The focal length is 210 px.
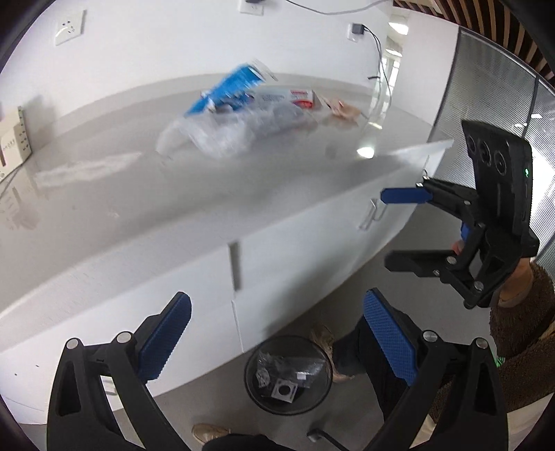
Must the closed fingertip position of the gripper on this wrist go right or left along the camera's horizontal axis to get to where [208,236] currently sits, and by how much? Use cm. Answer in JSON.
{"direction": "left", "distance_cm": 5.9}

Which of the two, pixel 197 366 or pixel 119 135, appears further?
pixel 197 366

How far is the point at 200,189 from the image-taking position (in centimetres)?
18.3

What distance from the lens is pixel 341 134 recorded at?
13.26 inches

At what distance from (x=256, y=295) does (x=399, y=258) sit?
0.311 metres

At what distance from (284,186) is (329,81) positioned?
3.227 ft

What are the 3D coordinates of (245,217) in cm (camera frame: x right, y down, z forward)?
(-2.9, -1.2, 19.3)

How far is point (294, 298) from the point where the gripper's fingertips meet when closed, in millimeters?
504

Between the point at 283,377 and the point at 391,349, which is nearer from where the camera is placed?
the point at 391,349

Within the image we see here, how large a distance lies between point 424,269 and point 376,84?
4.653ft

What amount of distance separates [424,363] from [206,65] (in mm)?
800

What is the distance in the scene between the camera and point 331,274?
0.709 metres

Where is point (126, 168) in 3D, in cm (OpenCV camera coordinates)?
(-17.7, -7.3, 19.8)

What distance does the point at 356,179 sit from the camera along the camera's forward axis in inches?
11.43

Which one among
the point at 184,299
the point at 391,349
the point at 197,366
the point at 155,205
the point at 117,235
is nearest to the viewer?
the point at 391,349

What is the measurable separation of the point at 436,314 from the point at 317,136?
1237mm

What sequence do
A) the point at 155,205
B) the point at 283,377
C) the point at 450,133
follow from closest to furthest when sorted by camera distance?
the point at 155,205, the point at 283,377, the point at 450,133

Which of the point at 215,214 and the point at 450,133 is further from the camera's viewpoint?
the point at 450,133

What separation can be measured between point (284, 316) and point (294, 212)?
0.564 m

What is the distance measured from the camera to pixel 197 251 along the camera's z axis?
179 millimetres

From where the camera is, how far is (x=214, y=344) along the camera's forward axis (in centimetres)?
46.6

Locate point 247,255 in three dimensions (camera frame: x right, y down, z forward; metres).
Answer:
(-0.040, 0.033, 0.284)

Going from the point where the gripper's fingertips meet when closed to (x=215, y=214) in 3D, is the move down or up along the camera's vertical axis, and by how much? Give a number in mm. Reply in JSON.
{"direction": "up", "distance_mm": 48}

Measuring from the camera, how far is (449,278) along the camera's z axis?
0.374 ft

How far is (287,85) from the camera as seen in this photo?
74.8 centimetres

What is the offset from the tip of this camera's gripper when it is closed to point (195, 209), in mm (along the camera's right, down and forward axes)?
(-67, -53, 34)

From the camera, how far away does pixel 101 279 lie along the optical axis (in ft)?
0.405
